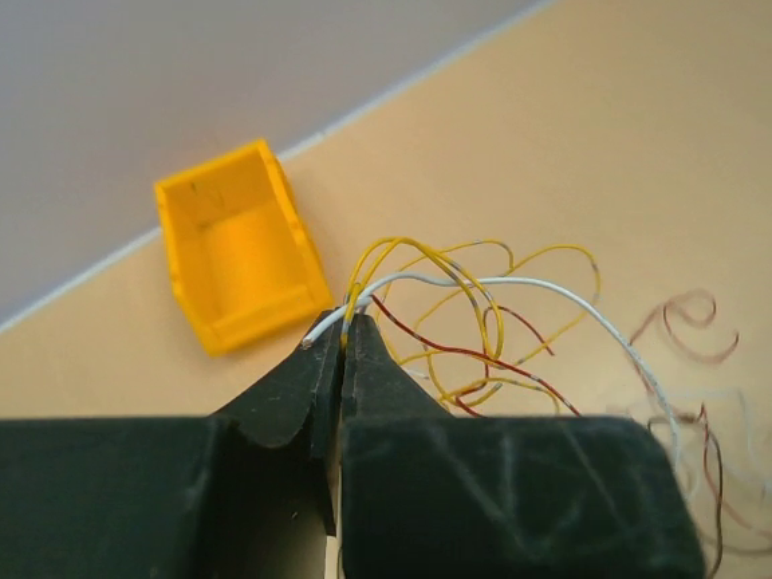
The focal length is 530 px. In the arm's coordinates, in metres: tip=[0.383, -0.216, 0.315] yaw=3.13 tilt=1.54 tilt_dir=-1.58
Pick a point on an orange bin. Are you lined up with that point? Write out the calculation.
Orange bin: pixel (237, 251)
Going straight down, the gripper lands at: (440, 525)
Gap right in the image: about -0.187 m
Gap up in the image: about 0.266 m
Image right, in the arm's axes = (cos(yaw), sin(yaw)) = (cos(3.13), sin(3.13)) = (-1.000, 0.012)
Image up, in the arm's axes = (-sin(yaw), cos(yaw)) = (-0.012, -1.000)
Move = gap right * image right + gap up * image up = -0.187 * (-1.000, 0.012) + 0.266 * (-0.012, -1.000) = (0.184, -0.268) m
New position = tip + move = (0.383, -0.216) + (0.184, -0.268) = (0.567, -0.484) m
Distance to move = sqrt(0.184^2 + (-0.268)^2) = 0.325 m
Lined up (within 0.02 m)? 0.325 >= 0.02, so no
